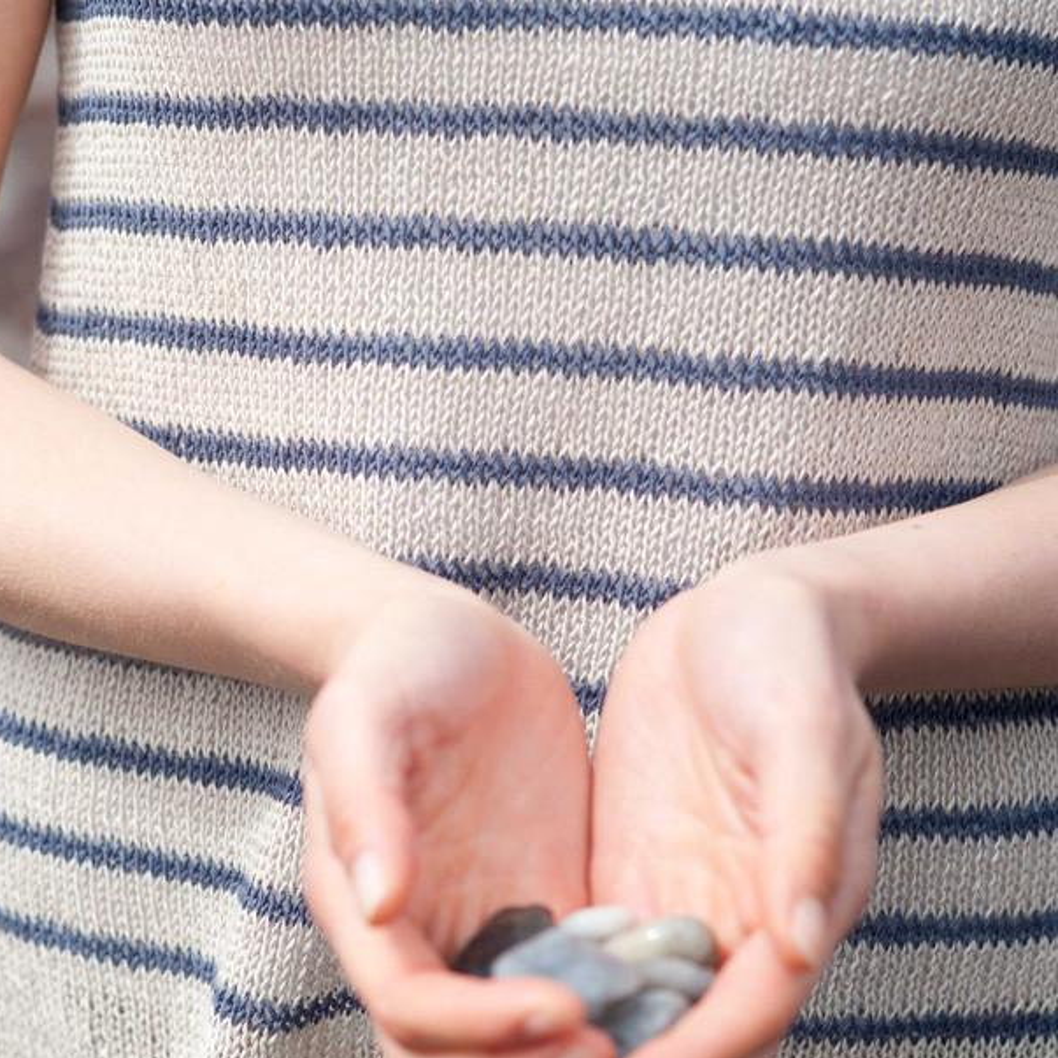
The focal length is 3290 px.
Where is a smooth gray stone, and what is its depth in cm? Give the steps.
Pixel: (572, 969)
Opposite edges: (500, 955), (641, 988)
Size in the image = sqrt((641 - 500)**2 + (988 - 955)**2) = 145 px
Physical size ~ 3.8 cm
Distance from the camera = focal length * physical size / size in the image = 3290 * 3.8 / 145 = 86.2 cm
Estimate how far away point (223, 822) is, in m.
1.02
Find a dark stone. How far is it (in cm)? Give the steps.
Pixel: (500, 937)
Opposite edges: (455, 969), (550, 907)
Size in the image = sqrt((550 - 455)**2 + (969 - 907)**2) = 113 px
Physical size ~ 3.1 cm
Distance from the camera = focal length * physical size / size in the image = 3290 * 3.1 / 113 = 90.3 cm
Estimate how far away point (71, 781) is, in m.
1.04
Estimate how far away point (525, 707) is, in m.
0.91
